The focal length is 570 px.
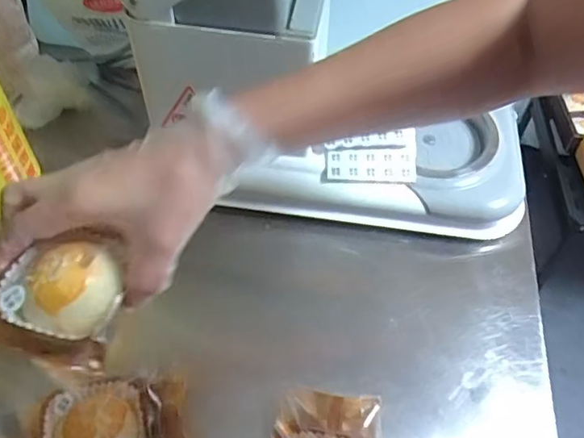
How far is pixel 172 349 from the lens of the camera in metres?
0.720

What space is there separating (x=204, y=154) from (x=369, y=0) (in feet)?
1.256

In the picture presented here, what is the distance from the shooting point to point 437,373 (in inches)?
19.75

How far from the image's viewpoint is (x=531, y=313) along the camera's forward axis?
0.517 m

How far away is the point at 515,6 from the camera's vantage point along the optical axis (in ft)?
1.056

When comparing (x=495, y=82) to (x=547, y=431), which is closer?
(x=495, y=82)

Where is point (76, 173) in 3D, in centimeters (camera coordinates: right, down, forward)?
(-12.1, -2.6, 32.7)

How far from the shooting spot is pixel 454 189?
553 millimetres

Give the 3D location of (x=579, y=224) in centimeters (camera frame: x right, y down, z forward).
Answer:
(59.0, 1.1, 113.3)

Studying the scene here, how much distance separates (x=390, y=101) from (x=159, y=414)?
0.284 metres

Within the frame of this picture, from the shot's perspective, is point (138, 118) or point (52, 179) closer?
point (52, 179)

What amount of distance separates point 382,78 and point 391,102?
0.018 metres

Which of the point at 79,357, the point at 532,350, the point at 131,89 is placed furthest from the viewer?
the point at 131,89

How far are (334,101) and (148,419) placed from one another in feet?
0.890

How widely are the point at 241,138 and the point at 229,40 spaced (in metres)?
0.166

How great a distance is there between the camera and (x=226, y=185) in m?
0.338

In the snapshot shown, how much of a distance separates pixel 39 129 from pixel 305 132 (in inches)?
15.97

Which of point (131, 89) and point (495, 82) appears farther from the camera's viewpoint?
point (131, 89)

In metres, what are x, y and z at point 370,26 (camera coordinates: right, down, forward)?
(0.093, -0.227, 0.657)

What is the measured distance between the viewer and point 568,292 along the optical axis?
1488mm

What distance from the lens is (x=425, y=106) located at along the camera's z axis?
350 millimetres

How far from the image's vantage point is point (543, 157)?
119.9cm

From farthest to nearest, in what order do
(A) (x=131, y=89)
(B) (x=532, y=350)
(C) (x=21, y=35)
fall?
(A) (x=131, y=89), (C) (x=21, y=35), (B) (x=532, y=350)
